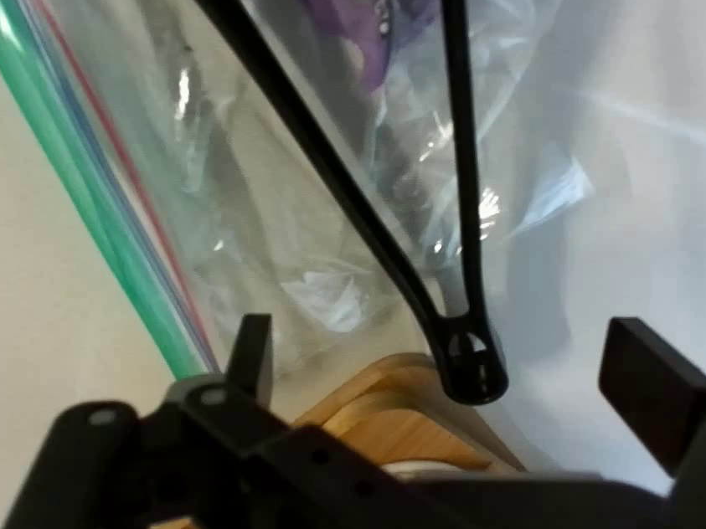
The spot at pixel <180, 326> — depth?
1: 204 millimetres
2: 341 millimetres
1
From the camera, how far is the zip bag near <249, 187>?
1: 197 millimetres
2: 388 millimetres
1
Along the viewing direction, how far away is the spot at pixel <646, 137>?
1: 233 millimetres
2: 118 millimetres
1
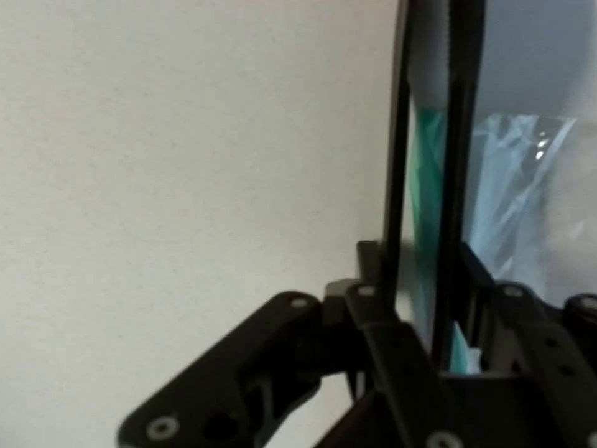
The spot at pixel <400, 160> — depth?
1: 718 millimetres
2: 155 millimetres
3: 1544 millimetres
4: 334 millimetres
2
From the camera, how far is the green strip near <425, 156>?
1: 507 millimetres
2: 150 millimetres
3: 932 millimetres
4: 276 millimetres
2
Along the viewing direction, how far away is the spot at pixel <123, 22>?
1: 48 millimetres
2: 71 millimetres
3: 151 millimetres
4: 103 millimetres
3
